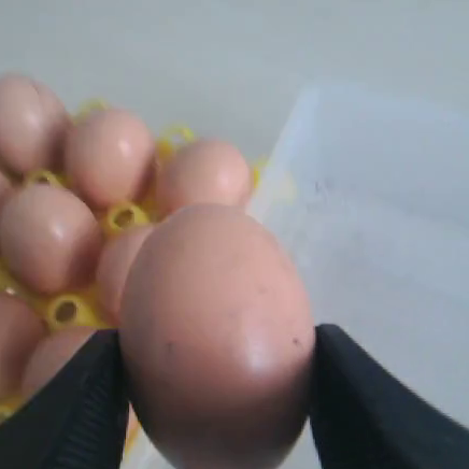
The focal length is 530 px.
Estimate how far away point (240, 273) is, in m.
0.097
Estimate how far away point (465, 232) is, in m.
0.259
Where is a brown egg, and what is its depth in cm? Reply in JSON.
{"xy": [216, 325], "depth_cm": 9.2}
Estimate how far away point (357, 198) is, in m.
0.275
